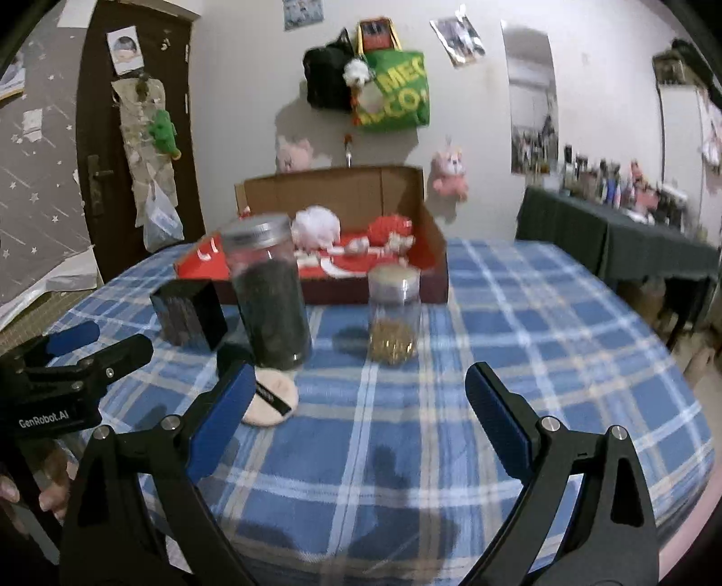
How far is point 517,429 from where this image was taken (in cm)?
6.5

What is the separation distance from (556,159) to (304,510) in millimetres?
1626

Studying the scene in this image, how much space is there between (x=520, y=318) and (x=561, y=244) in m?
0.89

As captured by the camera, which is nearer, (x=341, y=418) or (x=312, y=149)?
(x=341, y=418)

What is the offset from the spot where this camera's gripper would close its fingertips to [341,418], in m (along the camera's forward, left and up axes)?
(0.055, 0.013, -0.057)

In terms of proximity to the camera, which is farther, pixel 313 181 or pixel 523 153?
pixel 523 153

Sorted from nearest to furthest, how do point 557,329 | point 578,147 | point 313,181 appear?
point 557,329 → point 313,181 → point 578,147

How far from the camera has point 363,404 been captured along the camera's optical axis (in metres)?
0.20

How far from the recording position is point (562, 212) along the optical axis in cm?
85.0

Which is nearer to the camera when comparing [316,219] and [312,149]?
[316,219]

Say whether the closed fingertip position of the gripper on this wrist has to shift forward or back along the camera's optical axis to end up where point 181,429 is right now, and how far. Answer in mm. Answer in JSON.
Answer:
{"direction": "back", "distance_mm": 68}

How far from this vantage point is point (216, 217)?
1.50 meters

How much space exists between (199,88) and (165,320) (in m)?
1.64

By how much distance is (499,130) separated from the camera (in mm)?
1070

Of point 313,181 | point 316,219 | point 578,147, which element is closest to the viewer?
point 316,219

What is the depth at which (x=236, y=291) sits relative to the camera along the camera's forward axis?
20.2 centimetres

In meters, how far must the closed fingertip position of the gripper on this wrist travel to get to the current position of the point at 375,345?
0.11

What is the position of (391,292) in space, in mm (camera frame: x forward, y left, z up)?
(204, -24, -4)

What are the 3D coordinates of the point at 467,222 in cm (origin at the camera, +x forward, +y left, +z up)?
(132.0, -55.3, 33.6)

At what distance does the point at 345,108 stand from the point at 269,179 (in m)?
0.81

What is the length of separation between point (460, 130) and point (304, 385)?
1.33 m

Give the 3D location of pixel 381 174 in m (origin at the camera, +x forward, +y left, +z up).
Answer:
(0.487, -0.041, 0.211)

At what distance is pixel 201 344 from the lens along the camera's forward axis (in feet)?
0.83

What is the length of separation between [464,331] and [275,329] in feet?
0.59

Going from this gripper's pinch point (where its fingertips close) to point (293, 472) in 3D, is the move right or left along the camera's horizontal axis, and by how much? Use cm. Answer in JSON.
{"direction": "left", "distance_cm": 4.2}

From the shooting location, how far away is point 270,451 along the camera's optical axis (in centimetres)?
15.7

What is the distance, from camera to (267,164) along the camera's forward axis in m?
1.31
